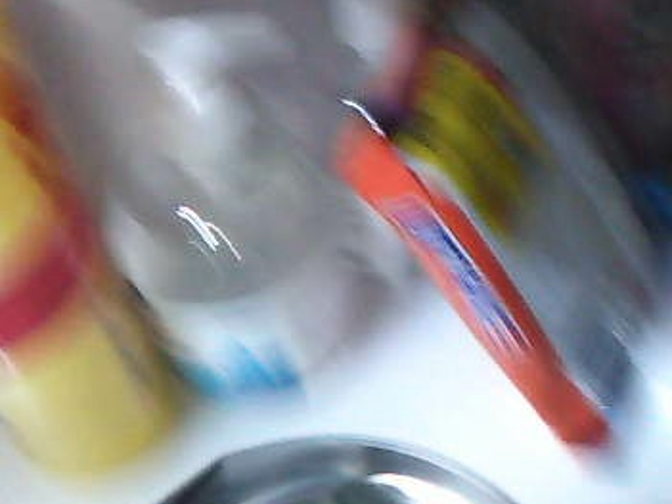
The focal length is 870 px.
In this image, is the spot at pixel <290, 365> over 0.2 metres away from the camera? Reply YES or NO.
YES
